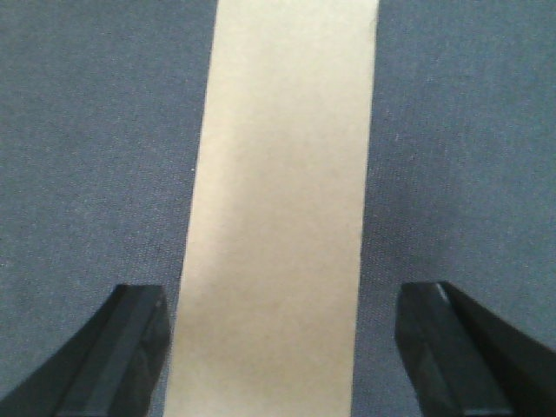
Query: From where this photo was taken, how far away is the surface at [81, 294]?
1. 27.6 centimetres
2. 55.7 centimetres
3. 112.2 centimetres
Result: 1. 27.6 centimetres
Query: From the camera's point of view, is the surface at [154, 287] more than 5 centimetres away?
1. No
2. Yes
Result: 2. Yes
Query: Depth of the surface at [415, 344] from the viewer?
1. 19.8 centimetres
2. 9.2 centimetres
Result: 2. 9.2 centimetres
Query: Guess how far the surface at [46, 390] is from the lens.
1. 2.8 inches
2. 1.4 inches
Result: 1. 2.8 inches
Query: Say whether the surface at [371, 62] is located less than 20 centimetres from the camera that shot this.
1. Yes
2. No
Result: 1. Yes
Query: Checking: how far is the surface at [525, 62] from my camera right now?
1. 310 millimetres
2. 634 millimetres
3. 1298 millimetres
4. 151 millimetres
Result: 1. 310 millimetres
